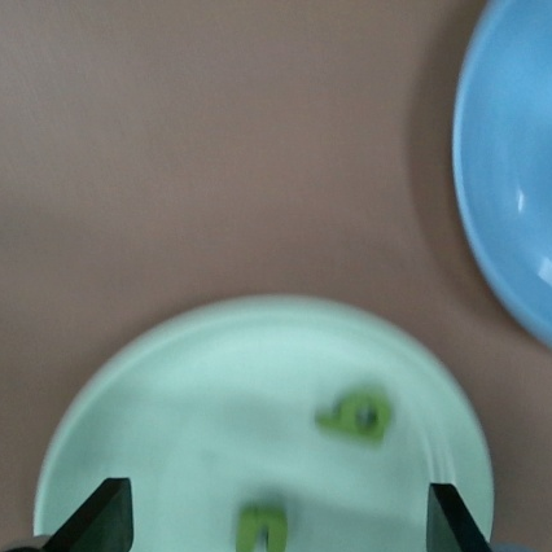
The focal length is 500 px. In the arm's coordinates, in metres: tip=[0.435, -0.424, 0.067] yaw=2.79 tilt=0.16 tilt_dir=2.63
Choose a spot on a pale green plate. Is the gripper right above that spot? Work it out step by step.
Pale green plate: at (127, 402)
Spot straight below the gripper: (267, 437)
Error right in the picture ≈ -0.059 m
Error up in the picture ≈ 0.022 m
Picture right, in the arm's axes = (cos(yaw), sin(yaw)) = (cos(2.79), sin(2.79)) = (-0.939, 0.344)
Picture up, in the arm's axes = (-sin(yaw), cos(yaw)) = (-0.344, -0.939)
Move = error right × picture right + error up × picture up = -0.059 × (-0.939, 0.344) + 0.022 × (-0.344, -0.939) = (0.048, -0.041) m
Goal = tip + move = (0.435, -0.424) + (0.048, -0.041) = (0.483, -0.465) m
Distance to move = √(0.048² + (-0.041)²) = 0.063 m
Lined up (within 0.02 m)? 0.063 ≥ 0.02, so no
